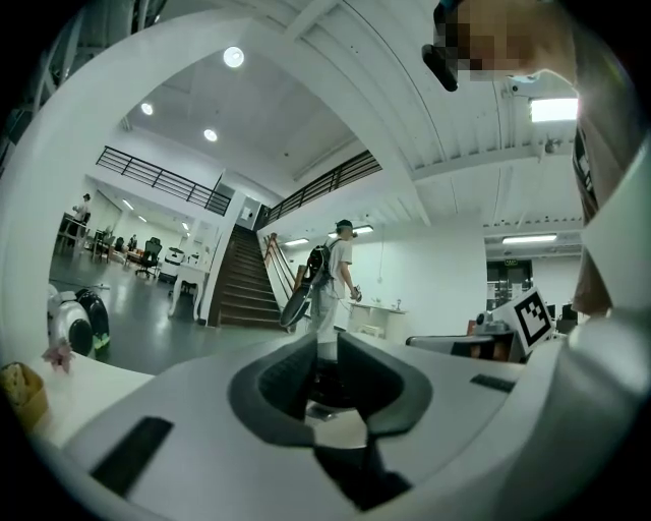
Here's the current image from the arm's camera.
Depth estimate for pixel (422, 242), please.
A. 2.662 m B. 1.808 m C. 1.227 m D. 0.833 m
A. 2.662 m

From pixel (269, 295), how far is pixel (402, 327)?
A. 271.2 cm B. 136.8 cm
A. 271.2 cm

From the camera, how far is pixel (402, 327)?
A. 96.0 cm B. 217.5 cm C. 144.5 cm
B. 217.5 cm

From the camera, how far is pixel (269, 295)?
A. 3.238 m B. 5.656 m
A. 3.238 m

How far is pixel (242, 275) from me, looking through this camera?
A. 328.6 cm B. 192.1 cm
A. 328.6 cm

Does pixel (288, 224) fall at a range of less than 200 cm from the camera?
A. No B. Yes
A. No

